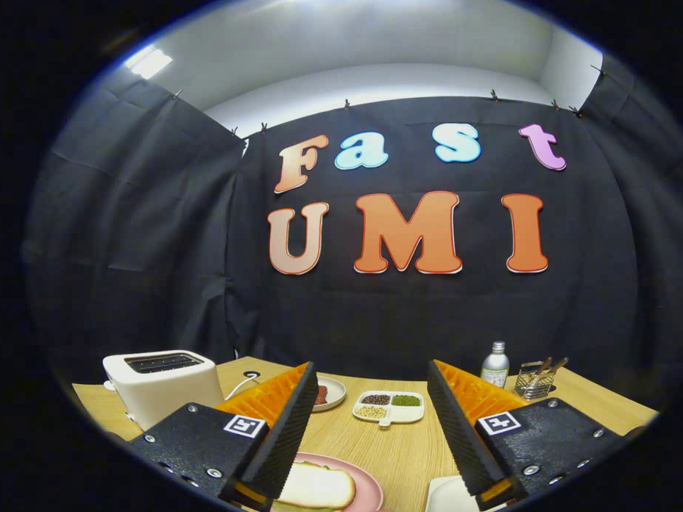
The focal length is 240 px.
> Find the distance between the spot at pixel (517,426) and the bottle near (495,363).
Straight line: 44.0 cm.
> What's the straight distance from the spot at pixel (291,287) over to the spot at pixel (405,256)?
48.8 cm or so.
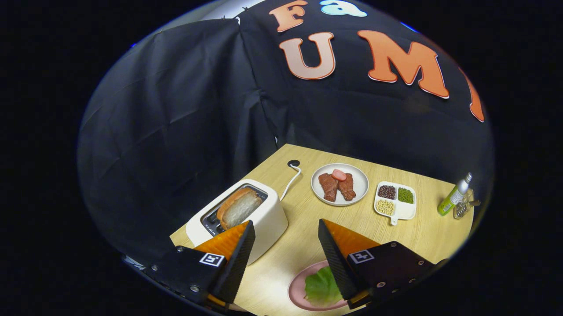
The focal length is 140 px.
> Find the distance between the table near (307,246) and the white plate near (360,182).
Straight line: 30.9 cm.
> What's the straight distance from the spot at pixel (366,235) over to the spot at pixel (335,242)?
31.9 cm or so.
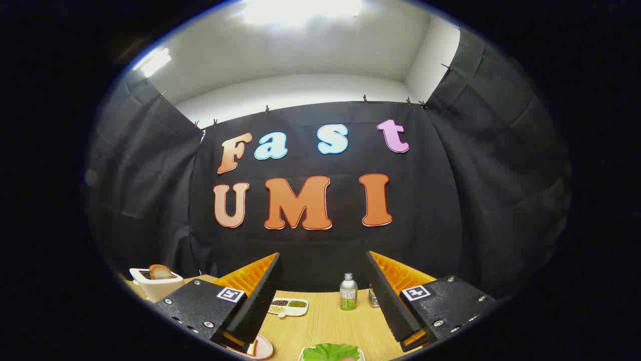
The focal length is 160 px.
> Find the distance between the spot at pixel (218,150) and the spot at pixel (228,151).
Straight line: 13.5 cm.
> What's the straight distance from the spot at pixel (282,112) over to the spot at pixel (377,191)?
104.8 cm or so.
